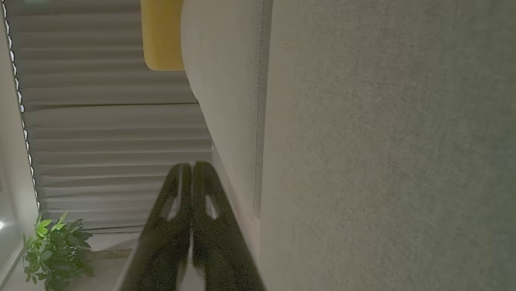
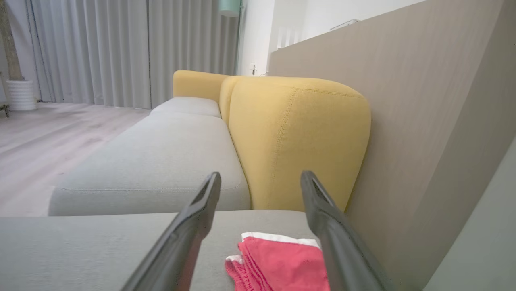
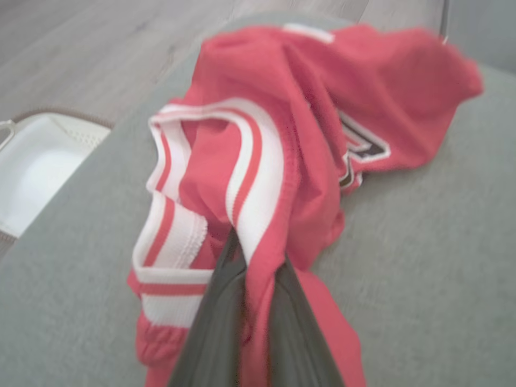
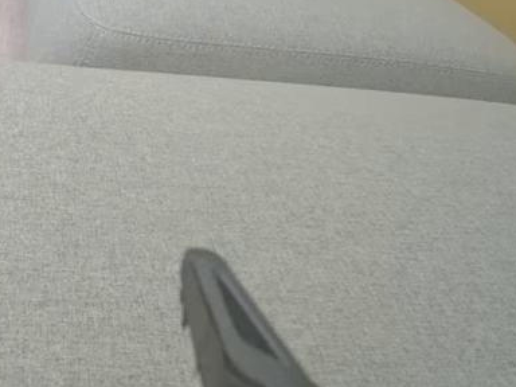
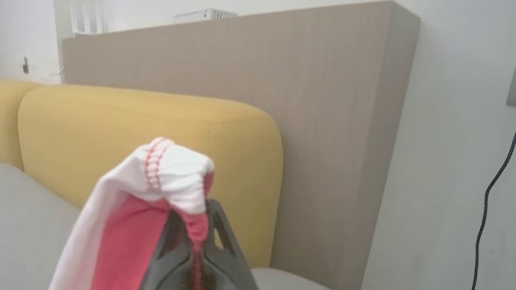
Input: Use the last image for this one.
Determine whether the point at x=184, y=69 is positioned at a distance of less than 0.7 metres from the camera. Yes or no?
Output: No.
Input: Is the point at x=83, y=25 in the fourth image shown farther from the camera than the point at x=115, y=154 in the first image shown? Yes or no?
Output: No.
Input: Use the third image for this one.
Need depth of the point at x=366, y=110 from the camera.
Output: 0.14 metres.
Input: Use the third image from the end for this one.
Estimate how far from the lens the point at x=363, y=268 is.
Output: 0.13 metres.
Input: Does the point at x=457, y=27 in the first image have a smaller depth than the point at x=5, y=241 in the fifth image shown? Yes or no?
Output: Yes.
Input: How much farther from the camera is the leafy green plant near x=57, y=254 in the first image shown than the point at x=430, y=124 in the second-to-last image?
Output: 2.68 metres.
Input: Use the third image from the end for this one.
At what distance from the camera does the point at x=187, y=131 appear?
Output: 0.14 metres.
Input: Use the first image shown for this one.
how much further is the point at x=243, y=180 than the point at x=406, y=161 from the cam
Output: 0.56 metres.
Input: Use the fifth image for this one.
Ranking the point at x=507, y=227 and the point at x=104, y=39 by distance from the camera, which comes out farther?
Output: The point at x=104, y=39.
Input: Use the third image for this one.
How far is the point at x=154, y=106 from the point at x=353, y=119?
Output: 0.13 metres.
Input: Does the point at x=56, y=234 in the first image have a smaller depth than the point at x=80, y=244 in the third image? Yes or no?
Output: No.
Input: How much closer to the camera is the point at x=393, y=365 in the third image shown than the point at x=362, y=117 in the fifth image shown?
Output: 0.65 metres.
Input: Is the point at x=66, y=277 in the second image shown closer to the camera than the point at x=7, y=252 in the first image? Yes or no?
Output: Yes.
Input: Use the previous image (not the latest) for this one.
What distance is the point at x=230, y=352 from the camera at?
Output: 0.09 metres.
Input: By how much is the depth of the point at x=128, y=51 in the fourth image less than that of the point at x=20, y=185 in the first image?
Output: 3.07 metres.
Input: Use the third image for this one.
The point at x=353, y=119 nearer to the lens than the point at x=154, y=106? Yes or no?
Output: Yes.
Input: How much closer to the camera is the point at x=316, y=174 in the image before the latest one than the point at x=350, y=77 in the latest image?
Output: 0.39 metres.
